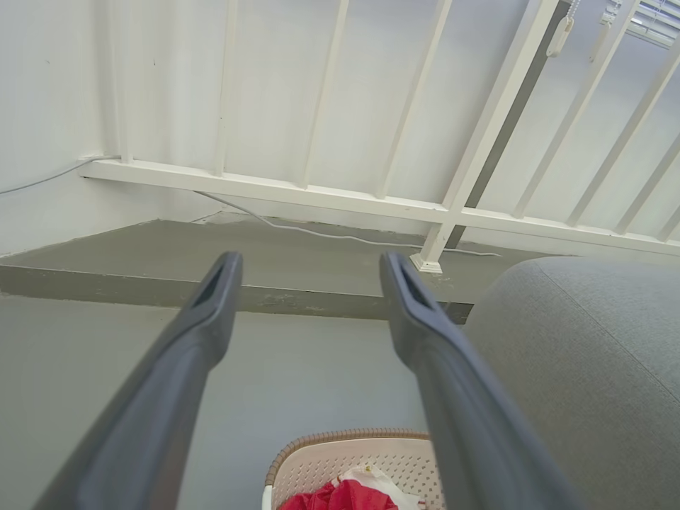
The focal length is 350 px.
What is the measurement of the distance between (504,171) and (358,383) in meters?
0.768

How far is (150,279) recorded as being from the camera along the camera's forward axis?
647 millimetres

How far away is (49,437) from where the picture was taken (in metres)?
0.431

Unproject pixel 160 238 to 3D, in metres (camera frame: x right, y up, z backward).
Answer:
(-0.421, 0.039, -0.766)

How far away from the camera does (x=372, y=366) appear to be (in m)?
0.719

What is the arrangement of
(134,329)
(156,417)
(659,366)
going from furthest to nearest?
(134,329) → (659,366) → (156,417)

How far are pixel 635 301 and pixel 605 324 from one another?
0.237 ft

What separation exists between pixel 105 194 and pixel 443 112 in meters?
0.845

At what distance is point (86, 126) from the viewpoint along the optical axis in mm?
583

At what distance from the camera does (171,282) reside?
2.169 feet

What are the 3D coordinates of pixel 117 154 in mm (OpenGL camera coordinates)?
(-448, 203, -636)

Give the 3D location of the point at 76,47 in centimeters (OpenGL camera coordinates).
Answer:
(-44.2, 35.1, -50.6)

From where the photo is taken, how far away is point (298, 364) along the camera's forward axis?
0.669 meters

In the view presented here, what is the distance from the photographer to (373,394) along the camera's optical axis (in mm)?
662

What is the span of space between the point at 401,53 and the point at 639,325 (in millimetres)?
703

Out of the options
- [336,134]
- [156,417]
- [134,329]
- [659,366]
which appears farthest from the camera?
[336,134]

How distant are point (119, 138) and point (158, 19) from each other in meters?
0.241

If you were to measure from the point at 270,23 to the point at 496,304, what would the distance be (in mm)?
748

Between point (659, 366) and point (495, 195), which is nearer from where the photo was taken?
point (659, 366)

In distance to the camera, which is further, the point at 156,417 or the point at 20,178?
the point at 20,178

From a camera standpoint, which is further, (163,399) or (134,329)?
(134,329)

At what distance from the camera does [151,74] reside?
2.103 feet

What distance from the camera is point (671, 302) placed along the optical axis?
51.8cm
